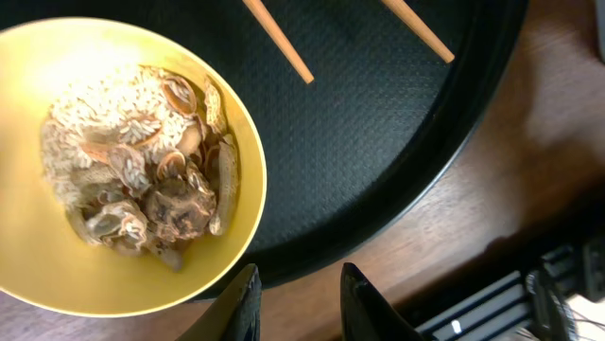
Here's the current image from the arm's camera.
[request] How far laterally do the gripper fingers have to travel to be aligned with the large round black tray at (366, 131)? Report lengths in mm. Roughly is fine. Use a full sentence.
[reply] Relative to the jaws, the side-to-side position of the large round black tray is 40 millimetres right.
[request] Determine if the end effector, advanced 16 millimetres along its pointing direction, would still be short of the yellow bowl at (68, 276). Return a boolean.
[reply] True
[request] In this wrist-cam shot, is the yellow bowl on the left or the right side of the fingers? Use a full sentence.
[reply] The yellow bowl is positioned to the gripper's left.
[request] Homework: in the wrist camera image, how far above or below the gripper axis is the large round black tray? Report lengths in mm. Roughly is fine. Use a full sentence.
[reply] Seen from the wrist camera, the large round black tray sits off the gripper axis vertically, at 10 millimetres up.
[request] If I'm looking through this camera, how far away is the large round black tray? Report lengths in mm. Roughly is fine. Use a full sentence.
[reply] Seen from the camera, the large round black tray lies at a depth of 192 millimetres.
